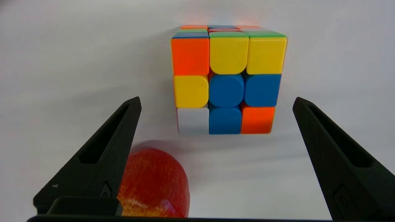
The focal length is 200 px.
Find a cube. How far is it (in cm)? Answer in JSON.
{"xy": [227, 81], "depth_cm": 13.4}
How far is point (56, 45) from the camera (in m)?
0.188
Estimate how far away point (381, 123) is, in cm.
23.2
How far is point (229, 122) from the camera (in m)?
0.147
